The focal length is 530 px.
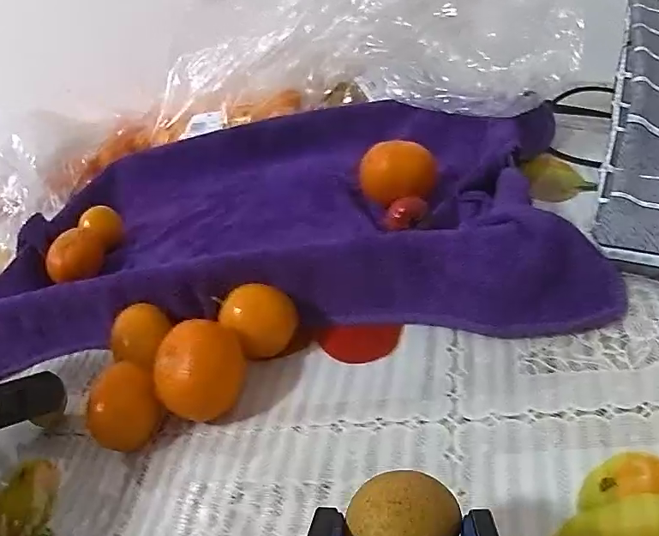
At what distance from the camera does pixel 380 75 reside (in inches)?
16.26

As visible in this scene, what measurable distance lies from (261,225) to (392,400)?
0.17 m

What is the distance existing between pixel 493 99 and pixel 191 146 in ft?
0.80

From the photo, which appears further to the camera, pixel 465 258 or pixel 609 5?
pixel 609 5

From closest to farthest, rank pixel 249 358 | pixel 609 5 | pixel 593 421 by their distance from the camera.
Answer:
pixel 593 421 < pixel 249 358 < pixel 609 5

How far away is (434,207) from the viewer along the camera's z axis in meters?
0.29

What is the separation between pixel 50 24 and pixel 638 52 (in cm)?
65.7

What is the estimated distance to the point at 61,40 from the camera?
0.59 m

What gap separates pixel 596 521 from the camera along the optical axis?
128mm

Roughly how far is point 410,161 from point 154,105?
1.253 ft

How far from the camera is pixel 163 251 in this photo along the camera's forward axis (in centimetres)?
33.9

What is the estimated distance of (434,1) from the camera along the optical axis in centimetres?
38.5

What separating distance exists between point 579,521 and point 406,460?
0.06 m

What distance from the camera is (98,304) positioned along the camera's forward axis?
259 mm

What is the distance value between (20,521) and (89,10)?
0.60 metres

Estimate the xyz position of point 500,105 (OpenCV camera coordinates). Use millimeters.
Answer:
(104, -109, 318)

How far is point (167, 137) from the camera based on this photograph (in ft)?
1.74

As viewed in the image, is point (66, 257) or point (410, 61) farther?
point (410, 61)

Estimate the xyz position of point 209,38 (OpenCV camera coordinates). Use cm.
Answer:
(-13.0, -24.7, 51.4)

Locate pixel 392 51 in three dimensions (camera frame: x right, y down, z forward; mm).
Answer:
(45, -181, 408)

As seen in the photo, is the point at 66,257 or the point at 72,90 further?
the point at 72,90

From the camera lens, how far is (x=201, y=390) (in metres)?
0.20

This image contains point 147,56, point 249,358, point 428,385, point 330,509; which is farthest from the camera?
point 147,56
